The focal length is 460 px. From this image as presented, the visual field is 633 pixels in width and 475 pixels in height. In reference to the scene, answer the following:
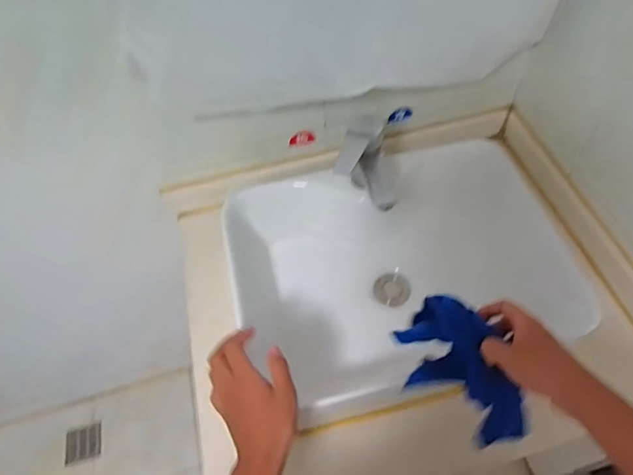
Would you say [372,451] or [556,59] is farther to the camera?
[556,59]

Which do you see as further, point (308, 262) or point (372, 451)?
point (308, 262)

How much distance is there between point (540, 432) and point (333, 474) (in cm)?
88.0

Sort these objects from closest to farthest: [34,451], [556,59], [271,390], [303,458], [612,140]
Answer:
[271,390] → [303,458] → [612,140] → [556,59] → [34,451]

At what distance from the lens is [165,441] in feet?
4.59

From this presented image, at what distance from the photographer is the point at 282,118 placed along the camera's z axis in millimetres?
804

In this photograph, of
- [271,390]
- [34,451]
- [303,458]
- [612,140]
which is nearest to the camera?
[271,390]

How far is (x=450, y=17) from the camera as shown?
2.394ft

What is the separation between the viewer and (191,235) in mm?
844

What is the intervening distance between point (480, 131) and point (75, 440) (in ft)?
4.71

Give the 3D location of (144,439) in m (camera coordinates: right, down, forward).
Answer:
(-0.516, 0.611, 1.412)

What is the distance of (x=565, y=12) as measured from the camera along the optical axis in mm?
722

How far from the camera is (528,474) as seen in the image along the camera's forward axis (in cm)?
121.6

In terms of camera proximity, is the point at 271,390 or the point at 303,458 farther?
the point at 303,458

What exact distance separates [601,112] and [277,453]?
680 mm

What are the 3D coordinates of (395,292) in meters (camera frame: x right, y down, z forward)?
(0.132, 0.092, 0.752)

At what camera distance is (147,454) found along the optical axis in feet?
4.57

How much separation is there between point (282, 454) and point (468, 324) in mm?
231

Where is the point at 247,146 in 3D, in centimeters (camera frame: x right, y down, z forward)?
(-12.1, -16.0, 81.7)

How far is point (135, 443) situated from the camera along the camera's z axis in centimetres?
141.1

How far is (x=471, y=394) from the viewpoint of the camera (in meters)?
0.49

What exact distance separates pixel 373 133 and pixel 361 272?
0.24 meters

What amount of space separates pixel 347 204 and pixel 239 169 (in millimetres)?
229
